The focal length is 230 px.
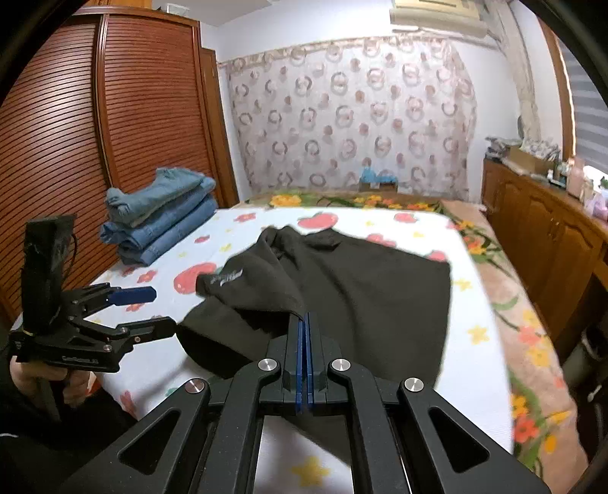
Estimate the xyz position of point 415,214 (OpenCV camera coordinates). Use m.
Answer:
(0.261, -0.115, 0.511)

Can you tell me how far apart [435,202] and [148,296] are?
1.562 m

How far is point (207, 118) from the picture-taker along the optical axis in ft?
3.995

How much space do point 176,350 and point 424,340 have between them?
27.1cm

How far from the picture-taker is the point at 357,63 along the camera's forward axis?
155.1cm

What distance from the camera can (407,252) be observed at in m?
0.368

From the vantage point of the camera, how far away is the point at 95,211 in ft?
2.186

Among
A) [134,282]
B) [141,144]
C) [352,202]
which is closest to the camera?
[134,282]

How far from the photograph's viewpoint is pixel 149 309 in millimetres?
337

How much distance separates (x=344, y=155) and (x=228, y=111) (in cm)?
126.2

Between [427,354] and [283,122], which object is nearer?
[427,354]

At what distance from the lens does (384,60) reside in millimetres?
1464

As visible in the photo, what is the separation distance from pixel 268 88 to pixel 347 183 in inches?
47.39

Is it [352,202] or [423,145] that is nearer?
[352,202]

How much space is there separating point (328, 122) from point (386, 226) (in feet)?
6.195

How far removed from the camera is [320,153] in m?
2.115

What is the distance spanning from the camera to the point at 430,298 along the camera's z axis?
273 millimetres

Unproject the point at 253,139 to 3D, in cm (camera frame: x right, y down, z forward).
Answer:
(-45.8, -125.6, 222.2)

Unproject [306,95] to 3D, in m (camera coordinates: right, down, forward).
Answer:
(0.060, -1.519, 1.848)

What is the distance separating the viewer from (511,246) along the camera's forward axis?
4.284ft

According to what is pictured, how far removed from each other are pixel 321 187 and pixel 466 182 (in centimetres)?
138.4

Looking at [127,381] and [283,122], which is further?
[283,122]

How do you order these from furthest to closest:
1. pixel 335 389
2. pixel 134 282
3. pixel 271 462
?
pixel 134 282 → pixel 271 462 → pixel 335 389
